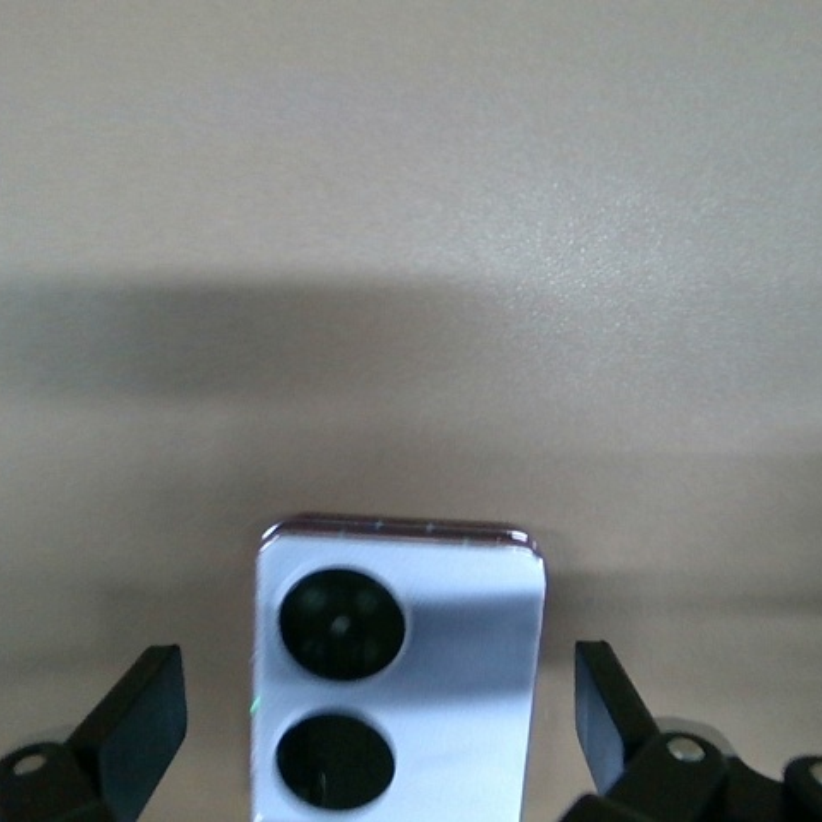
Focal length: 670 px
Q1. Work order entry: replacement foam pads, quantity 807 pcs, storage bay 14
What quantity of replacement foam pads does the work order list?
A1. The work order lists 807 pcs of replacement foam pads.

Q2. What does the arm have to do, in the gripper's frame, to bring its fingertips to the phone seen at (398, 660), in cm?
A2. right 0.4, then down 0.6, then forward 0.9

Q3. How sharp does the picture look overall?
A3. It is fairly soft and grainy, with blurry shadows across the surface.

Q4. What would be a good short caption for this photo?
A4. Reaching for a phone

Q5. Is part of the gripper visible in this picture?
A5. Yes, dark gripper fingers show at the lower left and lower right.

